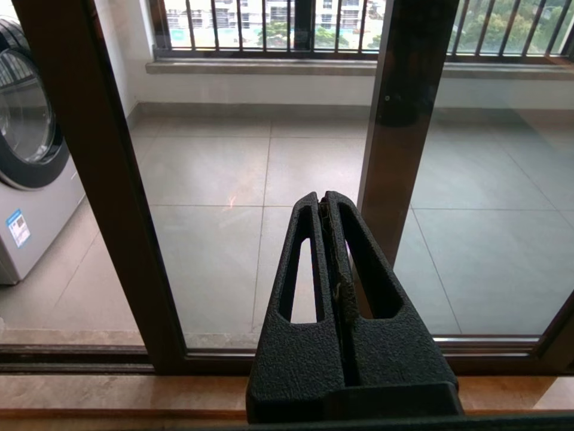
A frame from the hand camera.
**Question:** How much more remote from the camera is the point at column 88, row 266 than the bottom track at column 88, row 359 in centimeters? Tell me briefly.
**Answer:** Estimated 29.0 cm.

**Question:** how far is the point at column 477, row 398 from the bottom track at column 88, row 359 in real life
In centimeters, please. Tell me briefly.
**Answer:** Around 95.2 cm, point to point.

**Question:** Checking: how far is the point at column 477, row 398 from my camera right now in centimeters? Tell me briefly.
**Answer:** The point at column 477, row 398 sits about 87.1 cm away.

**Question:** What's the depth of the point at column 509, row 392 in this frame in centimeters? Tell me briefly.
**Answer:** I'd say 87.7 cm.

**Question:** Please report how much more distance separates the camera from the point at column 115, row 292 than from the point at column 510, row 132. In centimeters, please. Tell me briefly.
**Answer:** About 66.3 cm further away.

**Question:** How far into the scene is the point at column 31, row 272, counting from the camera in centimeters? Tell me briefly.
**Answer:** The camera is 123.7 cm from the point at column 31, row 272.

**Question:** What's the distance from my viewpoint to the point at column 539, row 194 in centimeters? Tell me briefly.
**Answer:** That's 59.0 cm.

